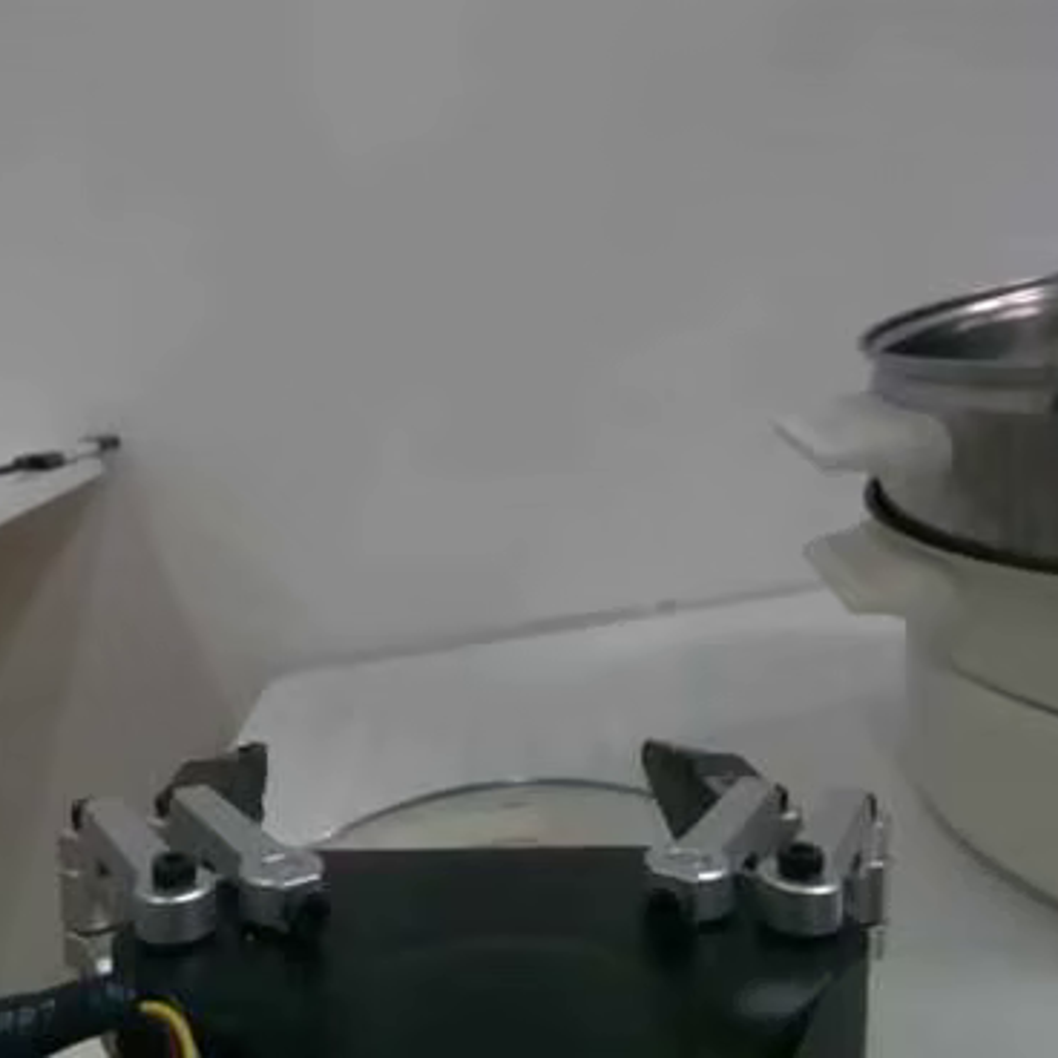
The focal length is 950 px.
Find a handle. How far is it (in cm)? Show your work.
Pixel: (863, 435)
Edges: (783, 435), (947, 435)
Apparent size = 947 - 783 = 164 px
Real size ≈ 6.4 cm
Depth = focal length × real size / apparent size = 950 × 6.4 / 164 = 37.1 cm
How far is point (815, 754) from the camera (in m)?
0.516
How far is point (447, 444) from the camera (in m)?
0.743
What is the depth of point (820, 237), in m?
0.670
